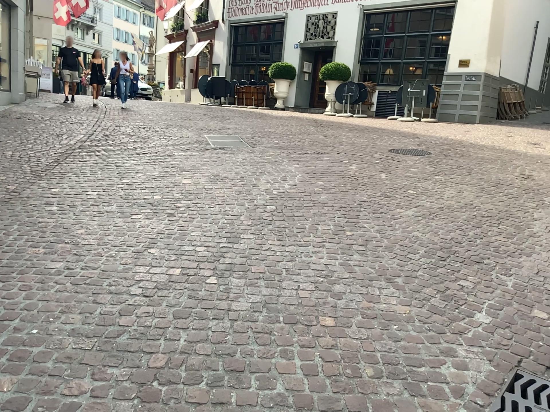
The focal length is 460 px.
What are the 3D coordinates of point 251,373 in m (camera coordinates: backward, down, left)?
(-2.08, 0.76, 0.09)

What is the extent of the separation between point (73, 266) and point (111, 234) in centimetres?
64

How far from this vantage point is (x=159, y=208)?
14.5 feet

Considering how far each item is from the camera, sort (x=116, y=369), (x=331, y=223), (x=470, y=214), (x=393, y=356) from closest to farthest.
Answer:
1. (x=116, y=369)
2. (x=393, y=356)
3. (x=331, y=223)
4. (x=470, y=214)

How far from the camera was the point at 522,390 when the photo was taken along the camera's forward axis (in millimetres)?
2135

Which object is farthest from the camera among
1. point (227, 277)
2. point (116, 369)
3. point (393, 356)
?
point (227, 277)

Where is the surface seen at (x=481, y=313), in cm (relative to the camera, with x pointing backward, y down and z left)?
(-276, 64, -127)

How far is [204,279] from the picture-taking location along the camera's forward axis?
9.84 ft

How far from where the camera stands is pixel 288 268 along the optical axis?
325 centimetres

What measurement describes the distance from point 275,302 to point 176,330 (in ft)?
2.08

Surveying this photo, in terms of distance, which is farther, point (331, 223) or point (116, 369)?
point (331, 223)

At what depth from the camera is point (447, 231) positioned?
418cm

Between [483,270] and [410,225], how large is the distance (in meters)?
1.05

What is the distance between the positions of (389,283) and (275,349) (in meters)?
1.15

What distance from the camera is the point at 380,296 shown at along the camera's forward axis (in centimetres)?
290

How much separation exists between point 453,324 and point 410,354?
467 mm

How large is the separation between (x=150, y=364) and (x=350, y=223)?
8.81ft

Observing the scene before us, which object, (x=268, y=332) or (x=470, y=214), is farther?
(x=470, y=214)

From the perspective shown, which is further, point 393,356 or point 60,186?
point 60,186

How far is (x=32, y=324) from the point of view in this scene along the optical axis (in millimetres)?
2381

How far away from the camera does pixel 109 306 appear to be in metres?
2.59

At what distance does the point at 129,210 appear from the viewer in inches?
170

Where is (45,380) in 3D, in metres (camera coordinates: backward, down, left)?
(-1.96, 0.74, 0.96)
